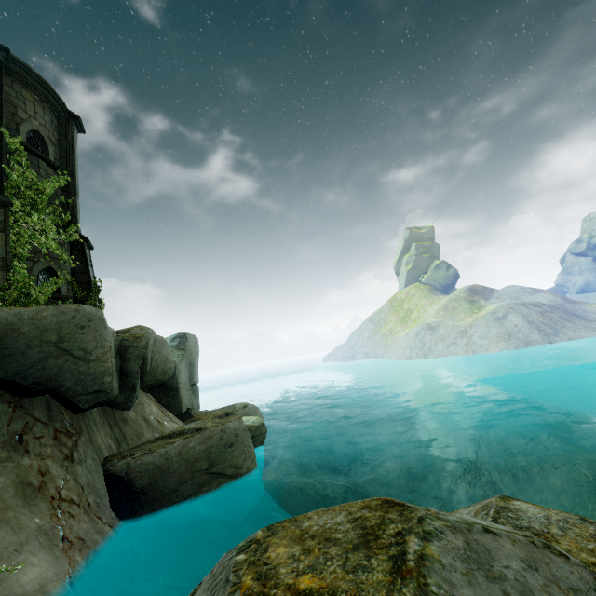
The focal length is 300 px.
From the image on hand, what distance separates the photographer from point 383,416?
29.5 m

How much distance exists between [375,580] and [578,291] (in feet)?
228

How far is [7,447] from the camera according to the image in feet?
20.7

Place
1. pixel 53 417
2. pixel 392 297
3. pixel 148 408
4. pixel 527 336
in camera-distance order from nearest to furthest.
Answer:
pixel 53 417 → pixel 148 408 → pixel 527 336 → pixel 392 297

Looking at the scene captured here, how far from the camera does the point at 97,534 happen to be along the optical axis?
6223mm

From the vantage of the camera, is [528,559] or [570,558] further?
[570,558]

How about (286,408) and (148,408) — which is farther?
(286,408)

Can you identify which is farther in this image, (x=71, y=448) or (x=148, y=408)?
(x=148, y=408)

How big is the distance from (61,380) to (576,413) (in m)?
28.5

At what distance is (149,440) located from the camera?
928cm

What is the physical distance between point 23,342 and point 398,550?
8.70 meters

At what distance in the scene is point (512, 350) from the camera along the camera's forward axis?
27.2m

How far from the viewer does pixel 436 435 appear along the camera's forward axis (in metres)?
22.2

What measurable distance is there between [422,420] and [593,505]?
11.1 metres

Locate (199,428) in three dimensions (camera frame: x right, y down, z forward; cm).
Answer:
(-272, 363, 826)

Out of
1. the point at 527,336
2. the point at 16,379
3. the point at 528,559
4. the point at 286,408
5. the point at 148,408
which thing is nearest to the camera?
the point at 528,559

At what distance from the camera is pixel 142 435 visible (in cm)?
916

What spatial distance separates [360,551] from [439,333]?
36.6m

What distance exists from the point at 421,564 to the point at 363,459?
2806cm

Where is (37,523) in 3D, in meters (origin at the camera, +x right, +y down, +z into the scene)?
(-4.88, 4.23, 5.58)

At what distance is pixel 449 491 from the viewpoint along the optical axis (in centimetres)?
1930

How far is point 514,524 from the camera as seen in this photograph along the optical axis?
3.24 meters

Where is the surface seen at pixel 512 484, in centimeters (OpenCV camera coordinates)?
(1267, 1102, 1759)
